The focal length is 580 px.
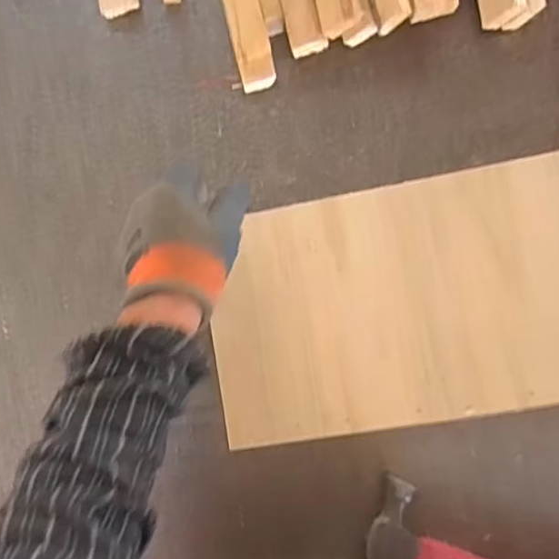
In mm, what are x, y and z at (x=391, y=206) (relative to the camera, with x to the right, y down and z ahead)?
(103, -67, 590)

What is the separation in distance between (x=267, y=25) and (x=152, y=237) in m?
0.289

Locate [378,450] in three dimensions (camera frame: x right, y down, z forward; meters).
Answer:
(0.093, 0.167, 0.568)

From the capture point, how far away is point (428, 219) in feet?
1.923

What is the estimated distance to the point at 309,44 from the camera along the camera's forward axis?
0.603 m

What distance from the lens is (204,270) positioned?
1.414ft

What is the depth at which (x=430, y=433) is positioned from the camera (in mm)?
572

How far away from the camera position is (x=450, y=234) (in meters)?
0.585

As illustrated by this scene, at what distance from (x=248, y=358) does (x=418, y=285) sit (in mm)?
174

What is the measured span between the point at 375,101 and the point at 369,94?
0.010m

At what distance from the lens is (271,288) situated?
0.578m

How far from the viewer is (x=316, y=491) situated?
56.3 cm

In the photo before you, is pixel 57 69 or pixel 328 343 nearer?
pixel 328 343

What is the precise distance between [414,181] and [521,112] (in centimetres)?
12.2

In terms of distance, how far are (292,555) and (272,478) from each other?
0.081 metres

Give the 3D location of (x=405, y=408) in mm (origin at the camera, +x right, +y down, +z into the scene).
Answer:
(114, 122, 550)

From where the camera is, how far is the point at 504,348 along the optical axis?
22.09 inches

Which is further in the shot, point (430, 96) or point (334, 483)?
point (430, 96)

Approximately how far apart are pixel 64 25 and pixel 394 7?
341 mm

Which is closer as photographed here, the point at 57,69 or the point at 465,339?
the point at 465,339

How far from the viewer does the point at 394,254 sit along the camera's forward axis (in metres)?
0.583
